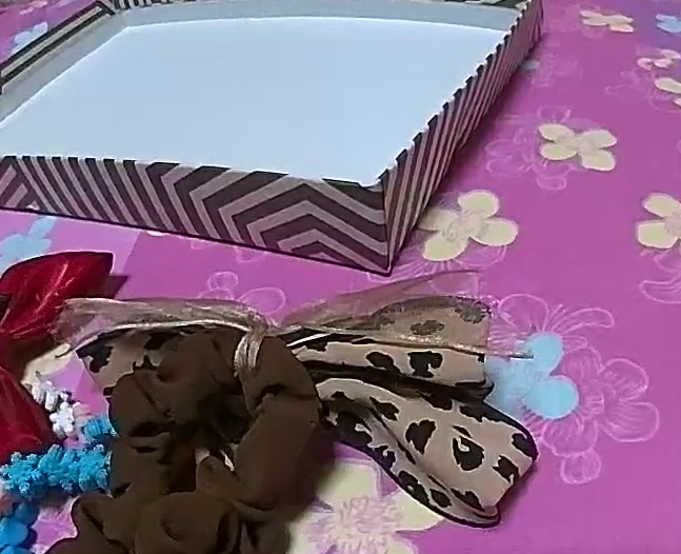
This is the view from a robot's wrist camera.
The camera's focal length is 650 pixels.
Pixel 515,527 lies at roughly 5.8 inches from the camera.
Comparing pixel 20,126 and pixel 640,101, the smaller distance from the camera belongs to pixel 640,101.
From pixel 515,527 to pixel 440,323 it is 2.1 inches.
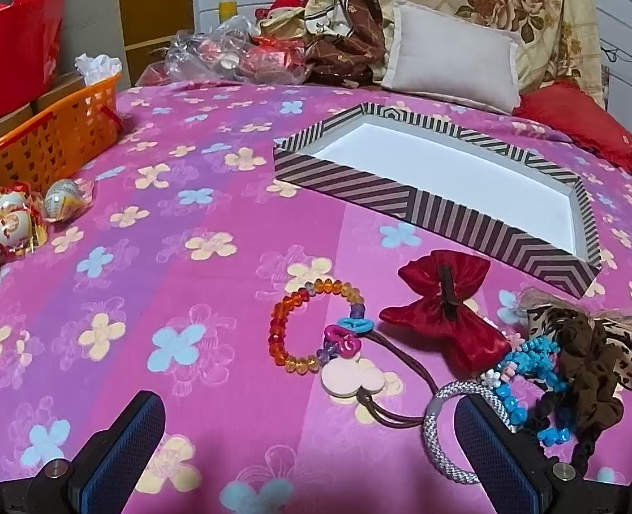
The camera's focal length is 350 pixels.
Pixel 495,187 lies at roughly 14.8 inches from the camera.
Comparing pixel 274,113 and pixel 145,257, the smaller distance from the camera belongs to pixel 145,257.
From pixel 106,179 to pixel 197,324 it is 11.0 inches.
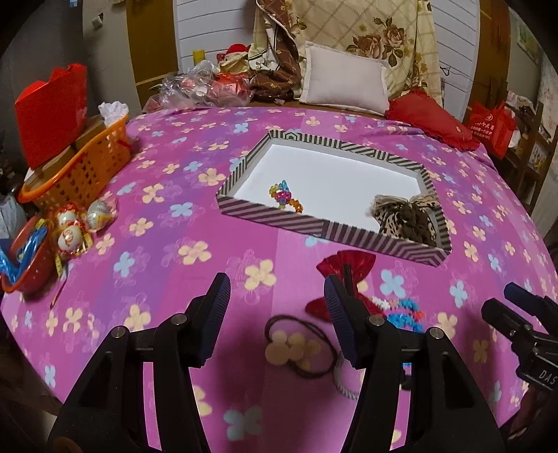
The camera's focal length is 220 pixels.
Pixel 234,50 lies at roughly 30.7 inches from the camera.
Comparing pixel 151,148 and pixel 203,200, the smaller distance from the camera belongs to pixel 203,200.
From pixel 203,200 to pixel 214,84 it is 27.9 inches.
